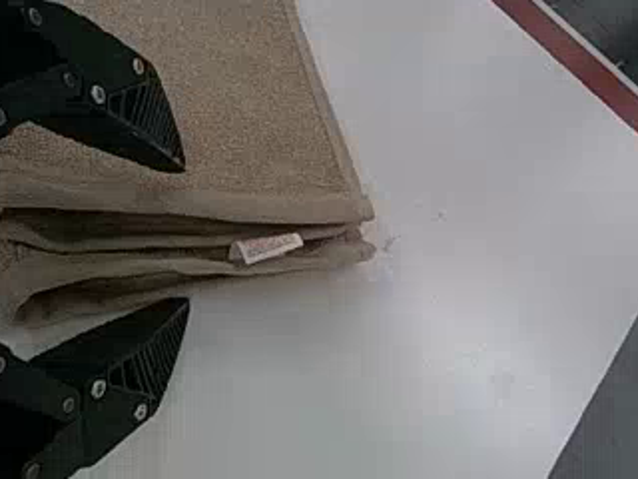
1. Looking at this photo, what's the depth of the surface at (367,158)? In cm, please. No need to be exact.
Looks like 28 centimetres.
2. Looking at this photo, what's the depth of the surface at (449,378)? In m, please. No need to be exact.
Approximately 0.22 metres.
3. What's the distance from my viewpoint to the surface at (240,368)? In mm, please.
Somewhere near 190 millimetres.
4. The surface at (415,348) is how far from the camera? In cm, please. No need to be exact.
Roughly 22 centimetres from the viewpoint.
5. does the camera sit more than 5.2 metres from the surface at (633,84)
No
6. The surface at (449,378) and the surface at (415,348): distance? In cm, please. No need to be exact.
Best guess: 2 centimetres.
